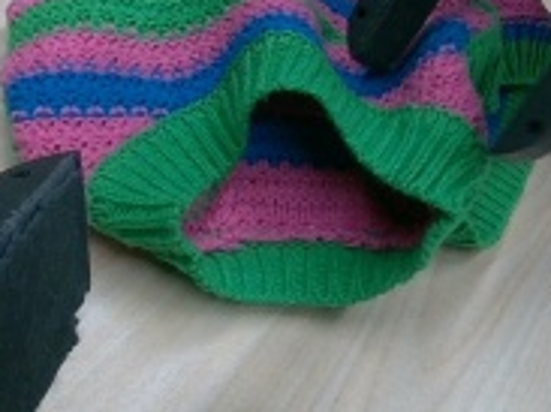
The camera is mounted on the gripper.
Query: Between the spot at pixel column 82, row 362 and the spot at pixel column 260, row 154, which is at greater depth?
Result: the spot at pixel column 260, row 154
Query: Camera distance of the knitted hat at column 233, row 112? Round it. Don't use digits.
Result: sixteen centimetres
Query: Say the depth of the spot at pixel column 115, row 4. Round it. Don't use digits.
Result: nineteen centimetres
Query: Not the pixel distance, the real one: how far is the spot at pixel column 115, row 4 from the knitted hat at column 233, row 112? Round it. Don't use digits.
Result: six centimetres
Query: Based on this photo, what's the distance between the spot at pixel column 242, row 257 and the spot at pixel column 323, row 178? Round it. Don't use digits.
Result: three centimetres
